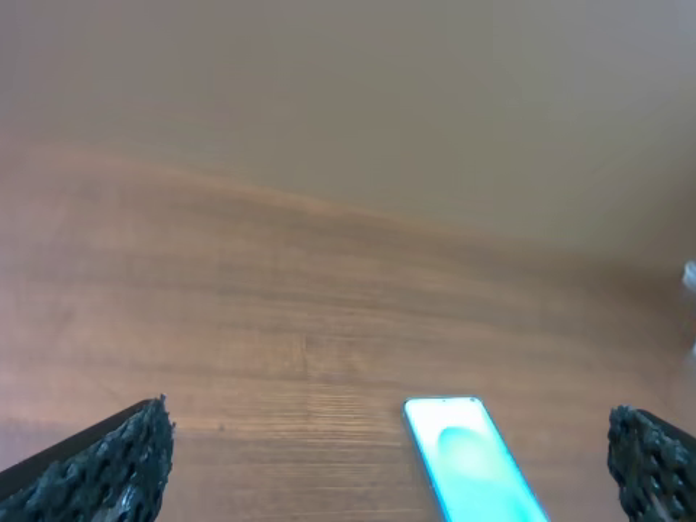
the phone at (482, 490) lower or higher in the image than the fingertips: lower
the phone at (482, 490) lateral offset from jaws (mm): 52 right
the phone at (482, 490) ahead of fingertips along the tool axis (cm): 13
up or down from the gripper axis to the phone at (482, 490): down
